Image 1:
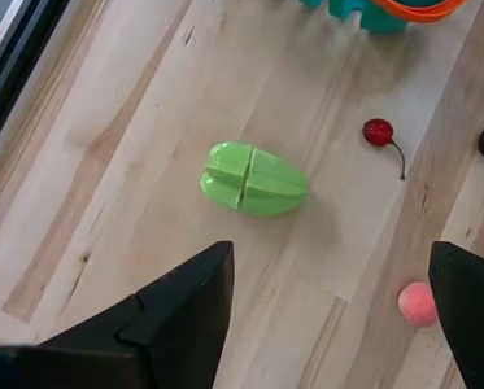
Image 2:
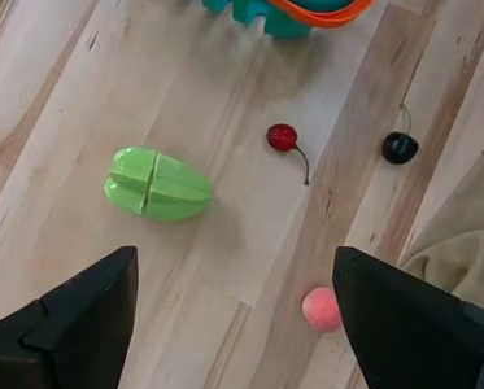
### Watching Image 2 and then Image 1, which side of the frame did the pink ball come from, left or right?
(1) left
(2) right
1

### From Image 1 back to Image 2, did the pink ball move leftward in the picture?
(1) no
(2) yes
2

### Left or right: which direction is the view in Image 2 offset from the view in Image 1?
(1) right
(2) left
1

